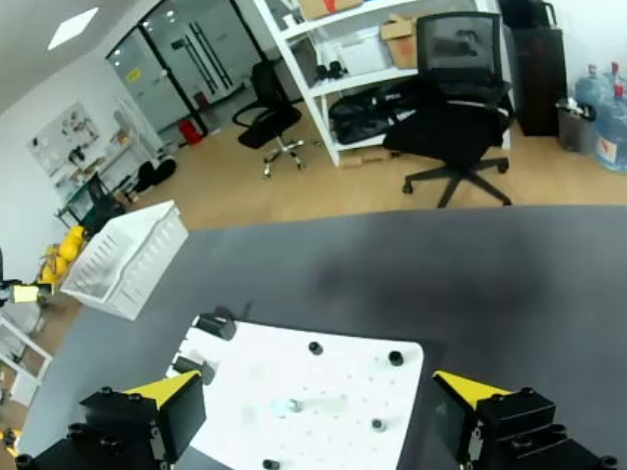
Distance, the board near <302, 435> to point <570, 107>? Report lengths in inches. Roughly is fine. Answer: Around 81 inches.
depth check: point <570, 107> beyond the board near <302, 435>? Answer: Yes.
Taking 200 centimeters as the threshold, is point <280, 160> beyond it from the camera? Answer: Yes.
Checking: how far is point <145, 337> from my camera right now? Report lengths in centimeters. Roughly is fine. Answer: Around 43 centimeters.
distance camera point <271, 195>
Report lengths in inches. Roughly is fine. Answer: Around 87 inches.
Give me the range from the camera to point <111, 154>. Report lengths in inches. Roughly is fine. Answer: Around 163 inches.
